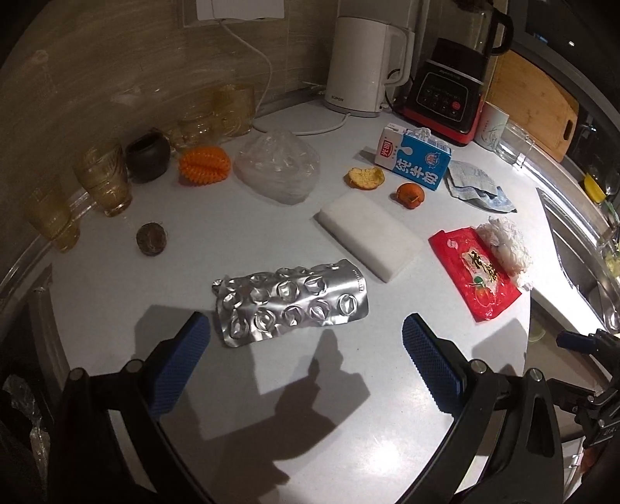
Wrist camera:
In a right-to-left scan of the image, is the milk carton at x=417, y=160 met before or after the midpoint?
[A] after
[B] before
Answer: [B] before
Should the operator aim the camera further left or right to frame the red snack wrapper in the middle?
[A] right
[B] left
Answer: [A] right
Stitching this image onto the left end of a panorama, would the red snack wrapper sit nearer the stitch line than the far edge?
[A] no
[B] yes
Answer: [B] yes
